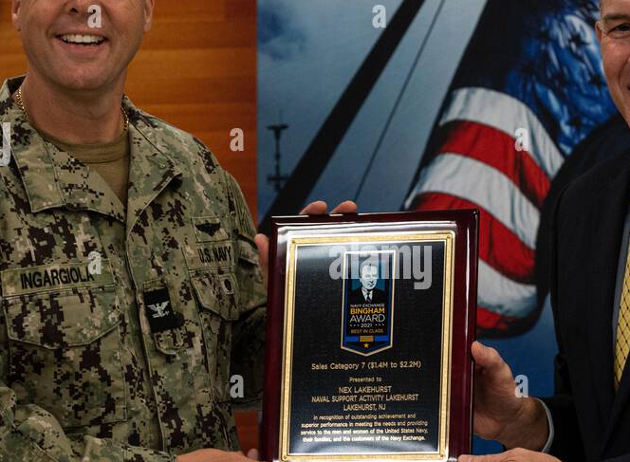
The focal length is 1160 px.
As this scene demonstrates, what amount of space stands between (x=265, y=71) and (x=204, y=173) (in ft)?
5.27

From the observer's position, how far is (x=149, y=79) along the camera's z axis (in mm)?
4326

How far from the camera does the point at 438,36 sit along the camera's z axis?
4.19 metres

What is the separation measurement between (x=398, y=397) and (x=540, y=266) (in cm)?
178

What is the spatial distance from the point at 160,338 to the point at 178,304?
86 mm

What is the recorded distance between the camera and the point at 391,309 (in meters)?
2.56

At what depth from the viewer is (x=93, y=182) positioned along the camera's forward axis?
2.46m

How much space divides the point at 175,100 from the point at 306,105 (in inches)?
19.5

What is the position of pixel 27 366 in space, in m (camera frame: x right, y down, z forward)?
(-0.58, 0.28, 2.37)

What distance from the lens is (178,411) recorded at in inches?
95.8

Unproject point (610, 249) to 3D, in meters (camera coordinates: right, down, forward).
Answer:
(0.63, 0.04, 2.46)

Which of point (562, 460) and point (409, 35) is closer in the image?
point (562, 460)

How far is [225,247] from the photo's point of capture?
2628 mm

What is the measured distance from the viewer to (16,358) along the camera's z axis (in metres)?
2.37

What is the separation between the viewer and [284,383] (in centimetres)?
254

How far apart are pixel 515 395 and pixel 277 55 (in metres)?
1.97

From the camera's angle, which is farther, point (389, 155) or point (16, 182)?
point (389, 155)

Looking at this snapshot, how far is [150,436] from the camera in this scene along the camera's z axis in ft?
7.88

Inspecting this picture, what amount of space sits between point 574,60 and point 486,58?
12.4 inches

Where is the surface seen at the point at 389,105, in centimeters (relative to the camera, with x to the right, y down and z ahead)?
(27, -45, 422)

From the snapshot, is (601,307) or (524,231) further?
(524,231)
